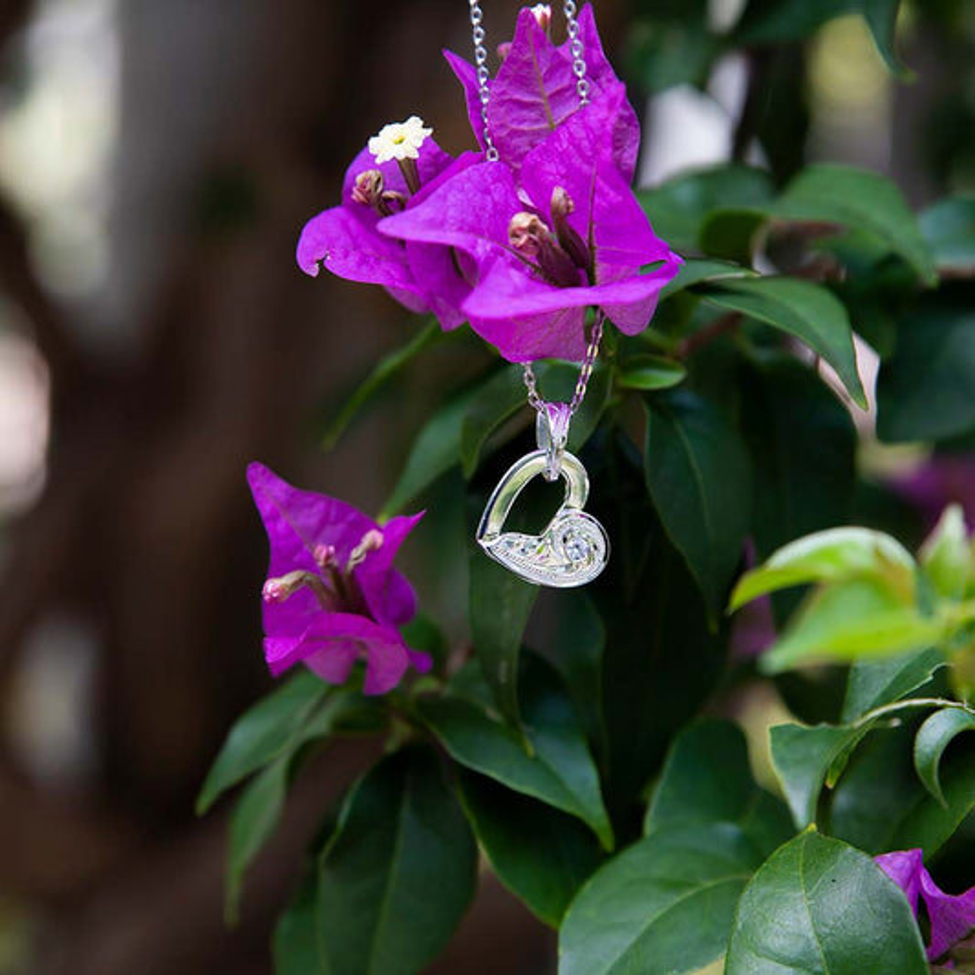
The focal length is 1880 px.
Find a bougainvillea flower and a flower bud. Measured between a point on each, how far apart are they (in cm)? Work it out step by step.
Bougainvillea flower: at (549, 238), depth ≈ 21.9 cm
Flower bud: at (567, 231), depth ≈ 22.1 cm
Offset in the image plane ≈ 0.2 cm
Depth offset = 22.1 - 21.9 = 0.2 cm
Total distance = sqrt(offset in the image plane^2 + depth offset^2) = sqrt(0.2^2 + 0.2^2) = 0.3 cm
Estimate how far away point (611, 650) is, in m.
0.27
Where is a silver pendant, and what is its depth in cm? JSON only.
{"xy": [567, 525], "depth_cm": 23.5}
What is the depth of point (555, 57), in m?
0.23
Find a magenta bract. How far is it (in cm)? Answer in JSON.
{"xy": [333, 586], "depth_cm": 24.4}
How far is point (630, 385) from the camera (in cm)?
24.9
